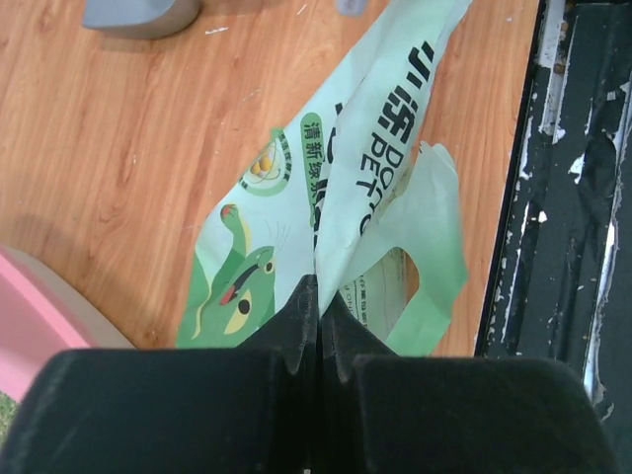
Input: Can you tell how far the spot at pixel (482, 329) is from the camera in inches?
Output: 10.8 in
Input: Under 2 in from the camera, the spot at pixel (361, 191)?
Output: Nope
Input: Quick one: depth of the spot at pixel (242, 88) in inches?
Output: 14.5 in
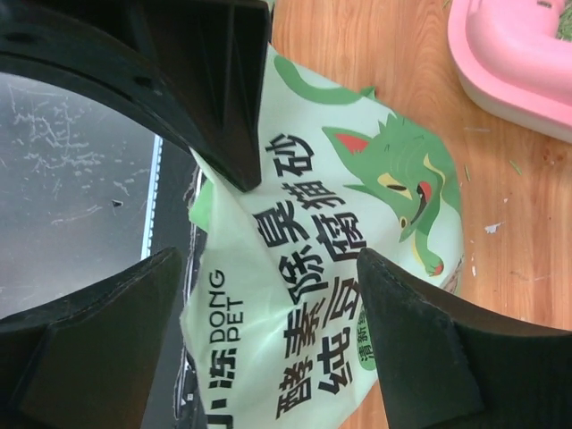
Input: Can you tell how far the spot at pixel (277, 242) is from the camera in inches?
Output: 6.0 in
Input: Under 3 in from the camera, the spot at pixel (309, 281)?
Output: Nope
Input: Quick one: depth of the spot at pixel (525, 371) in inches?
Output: 1.7 in
